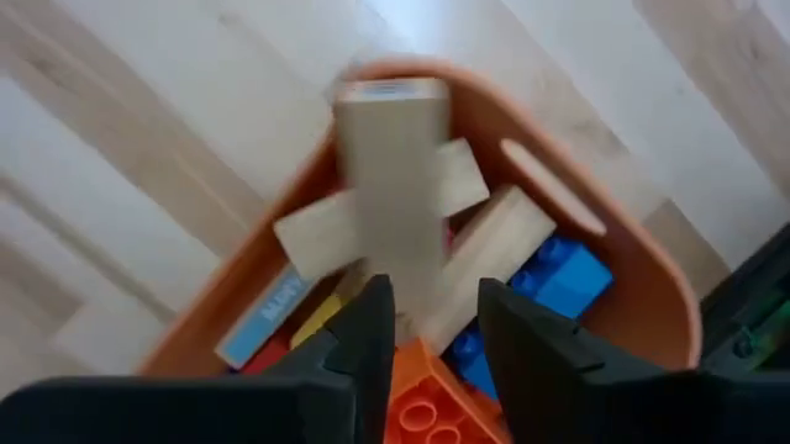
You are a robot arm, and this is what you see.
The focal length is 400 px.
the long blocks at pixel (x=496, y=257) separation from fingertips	1.8 in
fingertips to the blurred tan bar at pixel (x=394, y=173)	1.5 in
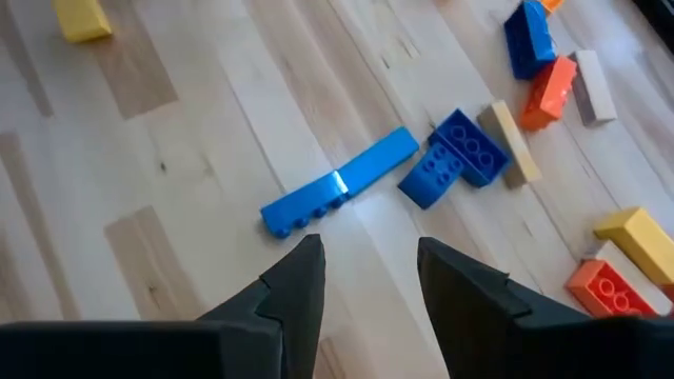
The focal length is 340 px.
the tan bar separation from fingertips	9.3 in
